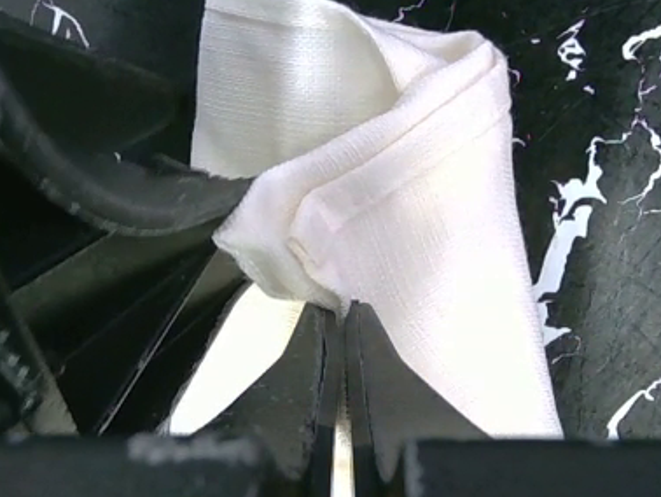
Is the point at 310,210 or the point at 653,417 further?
the point at 653,417

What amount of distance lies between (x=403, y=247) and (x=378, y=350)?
0.132 ft

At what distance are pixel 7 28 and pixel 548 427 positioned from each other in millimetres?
148

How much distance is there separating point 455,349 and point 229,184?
0.061 metres

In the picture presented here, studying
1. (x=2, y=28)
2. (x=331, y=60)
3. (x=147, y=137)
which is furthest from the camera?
(x=147, y=137)

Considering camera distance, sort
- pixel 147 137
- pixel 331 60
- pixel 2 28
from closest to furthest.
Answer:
1. pixel 2 28
2. pixel 331 60
3. pixel 147 137

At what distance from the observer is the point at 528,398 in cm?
15.9

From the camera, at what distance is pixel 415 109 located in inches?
5.68

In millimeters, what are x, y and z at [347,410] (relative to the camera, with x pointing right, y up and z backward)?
(2, -21, -90)

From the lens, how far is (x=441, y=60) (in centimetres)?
15.1

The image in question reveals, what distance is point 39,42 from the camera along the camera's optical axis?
0.470 feet

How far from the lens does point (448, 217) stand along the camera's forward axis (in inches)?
5.90

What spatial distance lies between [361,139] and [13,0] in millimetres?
124

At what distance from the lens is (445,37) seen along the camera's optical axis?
16.2 cm

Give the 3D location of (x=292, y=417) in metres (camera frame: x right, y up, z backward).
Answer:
(-0.005, -0.021, -0.085)

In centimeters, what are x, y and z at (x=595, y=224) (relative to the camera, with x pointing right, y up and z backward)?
(6.7, 0.6, -17.0)

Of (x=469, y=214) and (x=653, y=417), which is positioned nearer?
(x=469, y=214)

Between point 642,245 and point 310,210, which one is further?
point 642,245

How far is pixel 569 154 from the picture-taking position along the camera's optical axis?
0.553 ft

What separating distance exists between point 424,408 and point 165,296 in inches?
2.45

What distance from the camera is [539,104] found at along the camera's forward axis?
6.62 inches

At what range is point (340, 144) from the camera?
0.461 ft

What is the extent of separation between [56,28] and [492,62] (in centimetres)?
12.5
